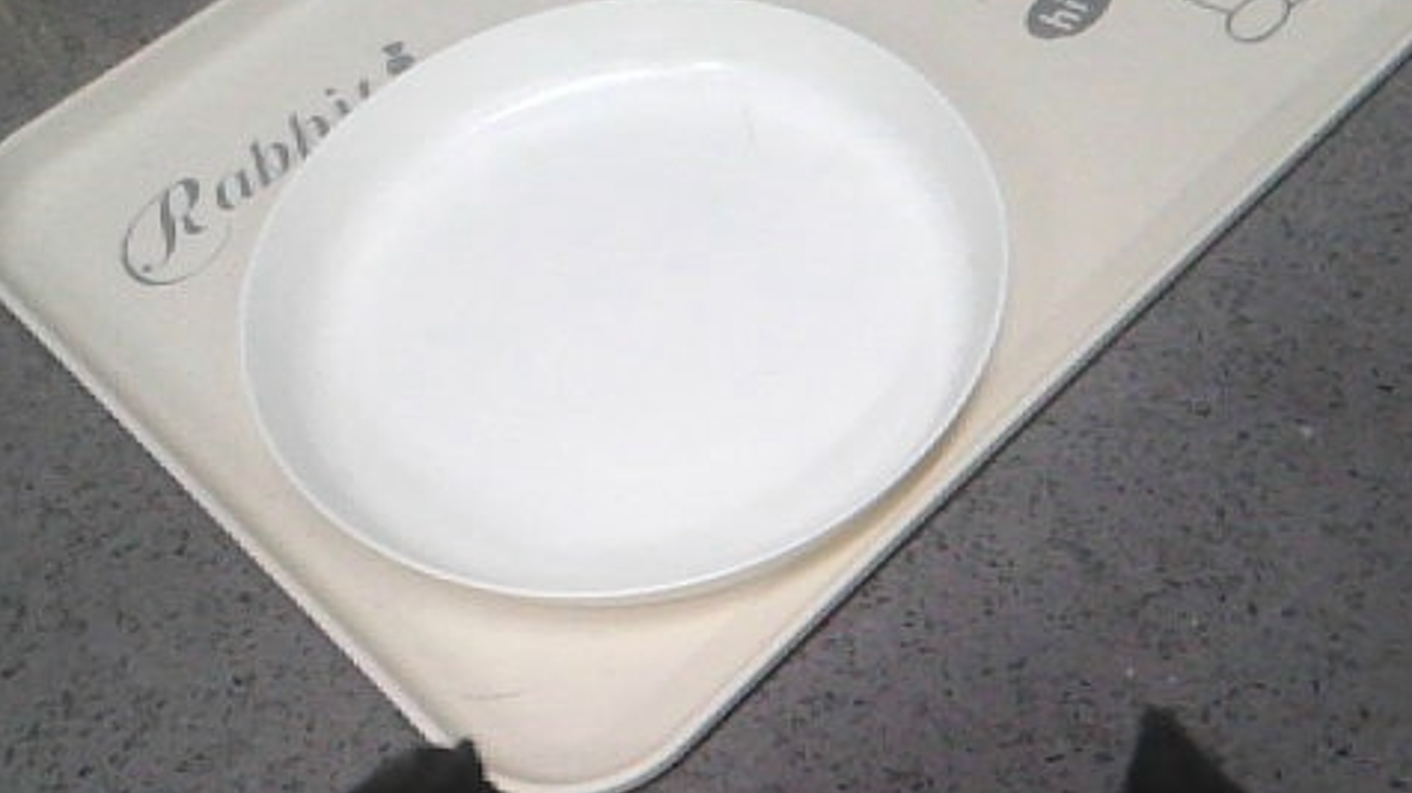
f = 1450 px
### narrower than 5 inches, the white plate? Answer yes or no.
No.

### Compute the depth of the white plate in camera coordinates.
~14.3 inches.

